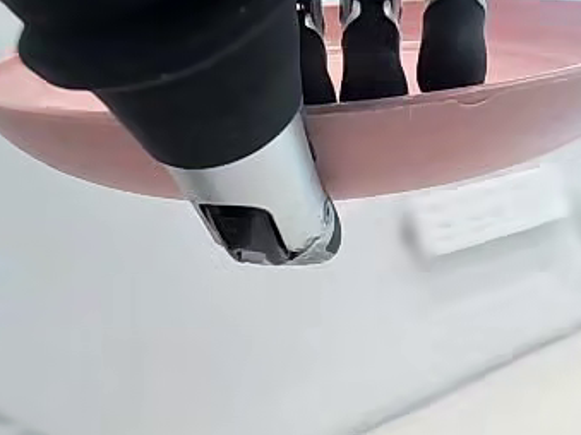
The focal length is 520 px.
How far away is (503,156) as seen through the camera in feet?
0.349

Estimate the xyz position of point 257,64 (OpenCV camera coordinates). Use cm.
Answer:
(-0.4, -2.0, 6.6)

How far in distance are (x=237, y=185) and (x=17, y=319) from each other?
0.463 meters

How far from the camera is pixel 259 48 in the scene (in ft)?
0.209

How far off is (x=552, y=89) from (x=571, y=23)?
11.2 centimetres

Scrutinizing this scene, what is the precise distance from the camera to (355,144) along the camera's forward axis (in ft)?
0.320

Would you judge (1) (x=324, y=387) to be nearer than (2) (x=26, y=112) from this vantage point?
No

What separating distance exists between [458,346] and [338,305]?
0.161m

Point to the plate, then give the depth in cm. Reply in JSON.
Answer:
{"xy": [509, 112], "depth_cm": 9.8}

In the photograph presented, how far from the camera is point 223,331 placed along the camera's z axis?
522 millimetres

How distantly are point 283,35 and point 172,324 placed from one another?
18.70 inches

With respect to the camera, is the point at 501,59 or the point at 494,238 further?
the point at 494,238

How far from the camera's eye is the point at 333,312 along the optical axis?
556 millimetres

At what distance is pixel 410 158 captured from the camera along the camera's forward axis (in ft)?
0.331

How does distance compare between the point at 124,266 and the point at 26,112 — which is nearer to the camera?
the point at 26,112

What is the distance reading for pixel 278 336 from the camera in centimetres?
53.6

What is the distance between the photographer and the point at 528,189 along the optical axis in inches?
26.16

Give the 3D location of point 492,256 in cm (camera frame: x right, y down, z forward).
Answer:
(25.0, 4.8, 63.2)
